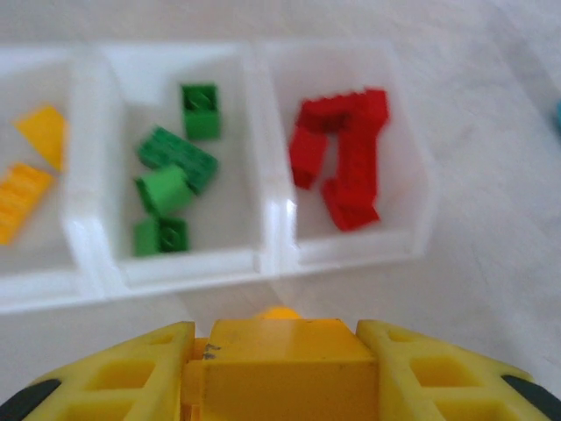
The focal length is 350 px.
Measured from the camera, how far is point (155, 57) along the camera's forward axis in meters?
0.264

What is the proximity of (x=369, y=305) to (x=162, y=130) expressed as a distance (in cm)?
23.0

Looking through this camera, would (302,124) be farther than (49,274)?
Yes

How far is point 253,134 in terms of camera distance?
24.2 cm

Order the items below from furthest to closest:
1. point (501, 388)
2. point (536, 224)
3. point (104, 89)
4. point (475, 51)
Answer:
point (475, 51) > point (536, 224) > point (104, 89) > point (501, 388)

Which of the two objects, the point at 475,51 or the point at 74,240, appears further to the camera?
the point at 475,51

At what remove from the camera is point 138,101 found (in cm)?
29.8

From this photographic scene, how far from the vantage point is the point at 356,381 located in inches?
2.91

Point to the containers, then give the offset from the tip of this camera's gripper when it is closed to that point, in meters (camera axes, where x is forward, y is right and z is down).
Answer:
(272, 224), offset (0.138, -0.003, -0.027)

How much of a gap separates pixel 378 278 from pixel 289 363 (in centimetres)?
24.1

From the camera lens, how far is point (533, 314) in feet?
0.987

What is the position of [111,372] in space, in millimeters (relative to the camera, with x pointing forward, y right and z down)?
(70, -34, 33)

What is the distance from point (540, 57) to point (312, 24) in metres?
0.293

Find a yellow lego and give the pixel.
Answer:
(280, 313)

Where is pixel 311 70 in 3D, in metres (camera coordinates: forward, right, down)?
(0.297, 0.031, -0.122)

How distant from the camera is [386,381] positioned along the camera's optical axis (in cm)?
7.0

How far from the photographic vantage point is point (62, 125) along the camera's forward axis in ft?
0.907

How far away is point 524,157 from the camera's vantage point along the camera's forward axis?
36.6cm

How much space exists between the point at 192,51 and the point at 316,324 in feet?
0.793
